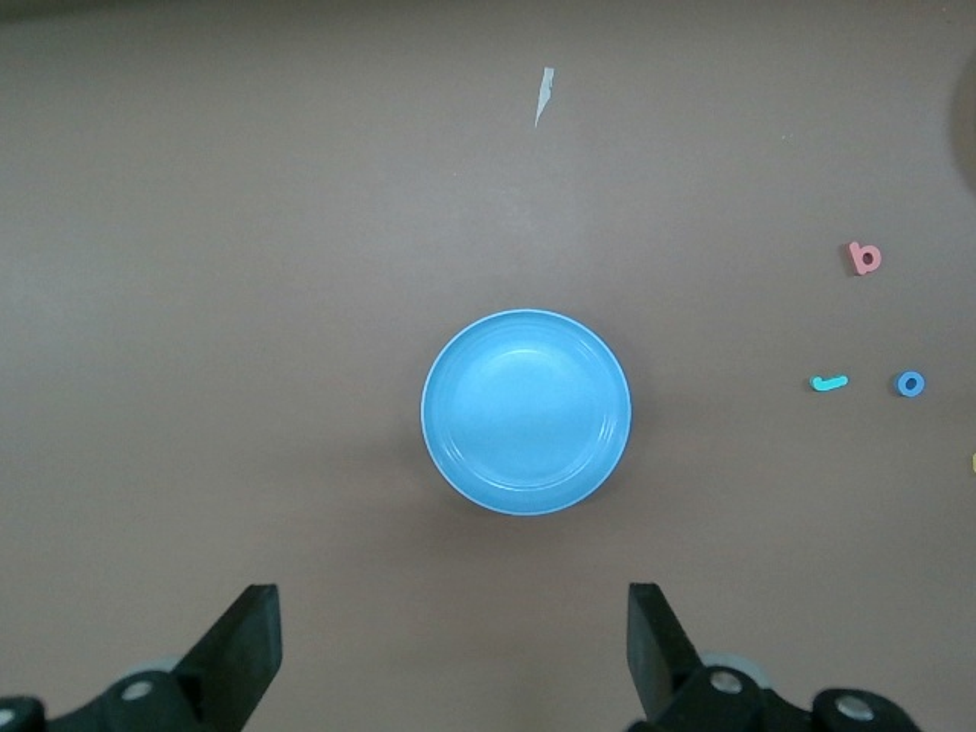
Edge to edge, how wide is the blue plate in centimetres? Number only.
19.7

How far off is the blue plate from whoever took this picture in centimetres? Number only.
57.2

